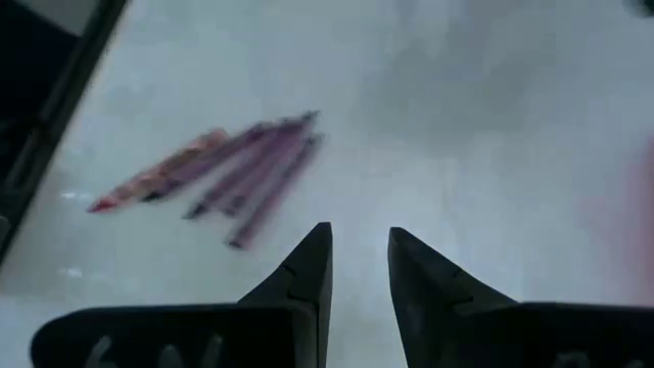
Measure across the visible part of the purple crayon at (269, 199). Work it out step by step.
Physical span ≈ 11.2 cm
Edge pixels: (235, 247), (317, 135)
Apparent span = sqrt((317 - 235)^2 + (247 - 135)^2) = 139 px
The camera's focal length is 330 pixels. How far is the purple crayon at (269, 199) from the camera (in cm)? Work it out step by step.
Distance from the camera = focal length * physical span / apparent span = 330 * 11.2 / 139 = 26.6 cm
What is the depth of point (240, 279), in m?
0.23
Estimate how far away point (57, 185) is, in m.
0.24
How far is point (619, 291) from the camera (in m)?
0.25
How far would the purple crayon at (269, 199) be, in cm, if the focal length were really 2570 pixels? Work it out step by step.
Distance from the camera = focal length * physical span / apparent span = 2570 * 11.2 / 139 = 207.1 cm
